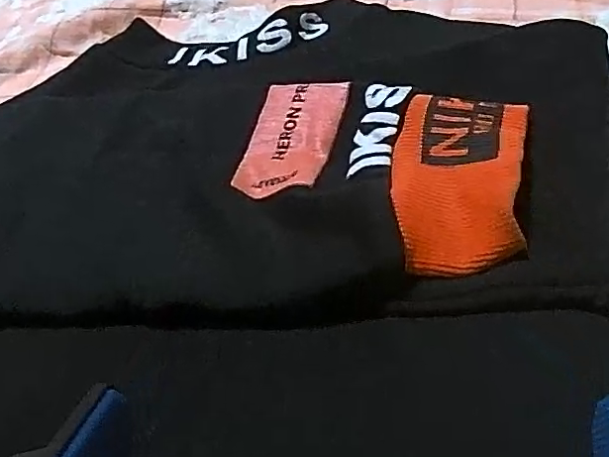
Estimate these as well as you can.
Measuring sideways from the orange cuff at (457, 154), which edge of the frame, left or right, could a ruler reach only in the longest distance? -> left
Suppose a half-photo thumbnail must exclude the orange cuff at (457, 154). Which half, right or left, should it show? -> left
